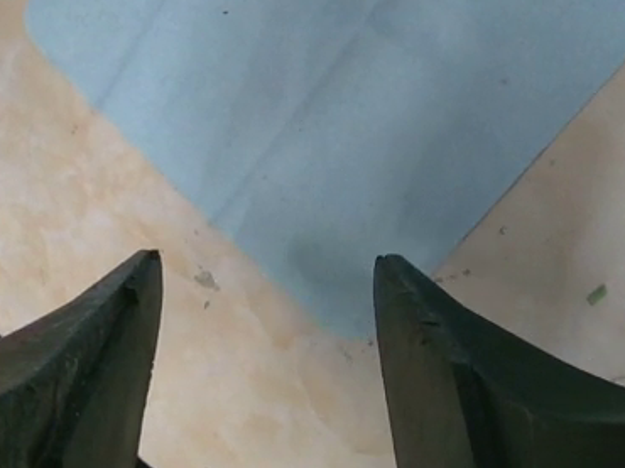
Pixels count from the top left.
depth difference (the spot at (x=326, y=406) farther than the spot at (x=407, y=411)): 60 millimetres
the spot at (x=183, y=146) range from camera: 179 millimetres
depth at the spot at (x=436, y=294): 120 millimetres
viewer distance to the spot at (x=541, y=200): 146 millimetres
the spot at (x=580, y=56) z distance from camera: 137 millimetres
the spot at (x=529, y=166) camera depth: 146 millimetres
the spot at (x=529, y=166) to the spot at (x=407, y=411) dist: 62 millimetres
